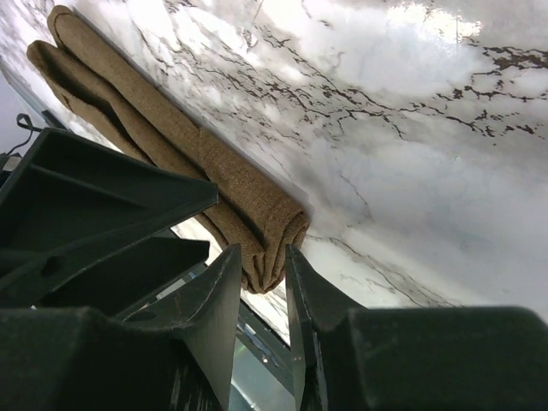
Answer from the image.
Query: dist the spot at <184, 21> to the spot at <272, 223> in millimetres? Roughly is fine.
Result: A string stretched from the spot at <184, 21> to the spot at <272, 223> would measure 104 mm.
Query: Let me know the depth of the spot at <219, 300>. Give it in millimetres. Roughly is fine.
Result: The spot at <219, 300> has a depth from the camera of 95 mm.
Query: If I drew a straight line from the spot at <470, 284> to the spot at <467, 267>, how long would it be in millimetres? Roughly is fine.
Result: Taking depth into account, the spot at <470, 284> and the spot at <467, 267> are 8 mm apart.
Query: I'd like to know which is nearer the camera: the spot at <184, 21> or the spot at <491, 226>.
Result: Comparing the spot at <184, 21> with the spot at <491, 226>, the nearer to the camera is the spot at <491, 226>.
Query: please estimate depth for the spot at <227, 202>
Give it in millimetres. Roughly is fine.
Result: The distance between the lens and the spot at <227, 202> is 188 mm.
